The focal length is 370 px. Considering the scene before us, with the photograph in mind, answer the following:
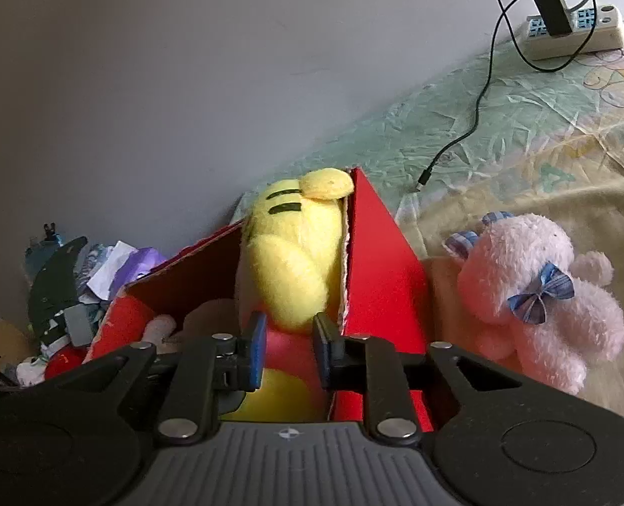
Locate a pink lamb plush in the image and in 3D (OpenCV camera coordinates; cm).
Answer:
(541, 294), at (12.8, 2.5, 18.1)

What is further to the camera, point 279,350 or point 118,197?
point 118,197

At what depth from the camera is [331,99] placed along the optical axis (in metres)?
0.60

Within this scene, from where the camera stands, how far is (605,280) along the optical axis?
0.17 metres

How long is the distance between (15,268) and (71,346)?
689mm

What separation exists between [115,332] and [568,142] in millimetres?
485

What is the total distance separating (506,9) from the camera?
43.8cm

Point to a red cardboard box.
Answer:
[383, 264]

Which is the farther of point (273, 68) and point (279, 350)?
point (273, 68)

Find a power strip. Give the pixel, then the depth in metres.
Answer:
(576, 32), 0.325 metres

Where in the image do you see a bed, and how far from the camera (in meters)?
[541,129], 0.323 meters

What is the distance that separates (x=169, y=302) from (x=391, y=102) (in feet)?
1.55

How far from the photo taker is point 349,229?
195 mm

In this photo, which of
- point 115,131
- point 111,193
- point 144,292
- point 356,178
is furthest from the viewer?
point 111,193

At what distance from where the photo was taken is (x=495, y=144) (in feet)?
1.18

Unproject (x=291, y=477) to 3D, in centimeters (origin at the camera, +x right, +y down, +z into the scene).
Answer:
(-0.3, 3.3, 4.8)

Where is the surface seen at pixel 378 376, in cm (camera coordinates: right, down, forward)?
(1.4, 2.7, 7.7)

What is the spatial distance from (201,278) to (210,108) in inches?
16.38

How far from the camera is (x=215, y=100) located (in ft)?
2.01

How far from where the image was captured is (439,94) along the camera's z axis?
50.7 cm

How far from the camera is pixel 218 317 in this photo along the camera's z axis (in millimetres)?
256
